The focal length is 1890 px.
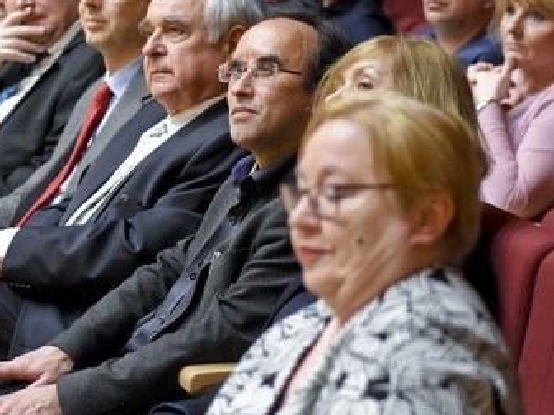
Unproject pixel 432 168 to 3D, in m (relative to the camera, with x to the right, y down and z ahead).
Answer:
(0.16, -0.04, 1.99)

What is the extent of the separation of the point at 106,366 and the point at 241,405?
89 cm

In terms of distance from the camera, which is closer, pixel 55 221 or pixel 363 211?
pixel 363 211

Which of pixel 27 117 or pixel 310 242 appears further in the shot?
pixel 27 117

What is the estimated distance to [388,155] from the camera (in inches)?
78.3

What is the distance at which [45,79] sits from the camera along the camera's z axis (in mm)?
4413

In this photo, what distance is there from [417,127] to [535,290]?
0.60 meters

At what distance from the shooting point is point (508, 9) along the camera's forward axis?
4.25 meters

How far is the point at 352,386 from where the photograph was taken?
190 cm

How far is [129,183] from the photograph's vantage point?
11.6 ft

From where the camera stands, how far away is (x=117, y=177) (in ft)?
11.9

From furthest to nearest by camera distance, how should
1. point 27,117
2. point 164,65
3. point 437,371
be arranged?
point 27,117 → point 164,65 → point 437,371

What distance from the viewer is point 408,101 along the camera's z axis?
2.03 metres

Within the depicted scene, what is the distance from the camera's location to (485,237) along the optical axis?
8.79 ft

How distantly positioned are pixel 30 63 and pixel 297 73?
1.61m

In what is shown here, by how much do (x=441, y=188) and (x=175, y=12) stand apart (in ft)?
5.36

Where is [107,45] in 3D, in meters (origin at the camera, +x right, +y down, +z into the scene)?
(-0.36, -0.35, 4.03)

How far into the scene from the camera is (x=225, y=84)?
360 centimetres

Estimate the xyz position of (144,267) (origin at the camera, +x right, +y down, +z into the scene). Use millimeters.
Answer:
(-230, 104, 3284)

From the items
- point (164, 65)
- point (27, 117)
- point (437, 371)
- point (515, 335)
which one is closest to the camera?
point (437, 371)

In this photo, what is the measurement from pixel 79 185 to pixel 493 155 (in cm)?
92

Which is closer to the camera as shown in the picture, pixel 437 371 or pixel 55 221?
pixel 437 371

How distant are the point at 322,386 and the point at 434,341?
5.9 inches
